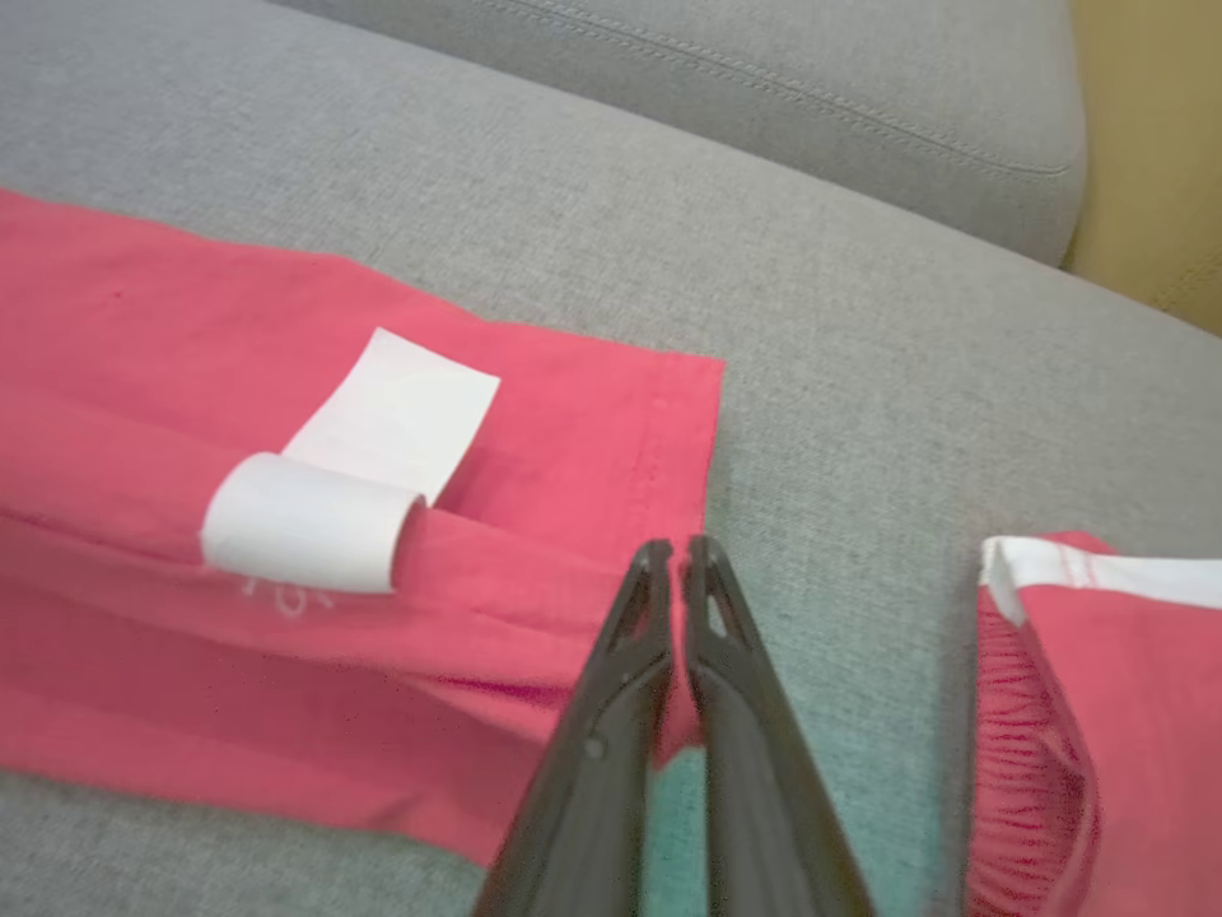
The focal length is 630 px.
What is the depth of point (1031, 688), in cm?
12.3
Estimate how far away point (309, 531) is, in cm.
8.7
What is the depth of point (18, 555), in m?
0.092
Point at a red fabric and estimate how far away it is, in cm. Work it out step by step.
Pixel: (101, 352)
Edge pixels: (161, 795), (297, 254)
Span in pixels = √((297 − 161)² + (795 − 254)²) = 558 px
Physical span ≈ 11.8 cm
Depth = focal length × physical span / span in pixels = 630 × 11.8 / 558 = 13.3 cm
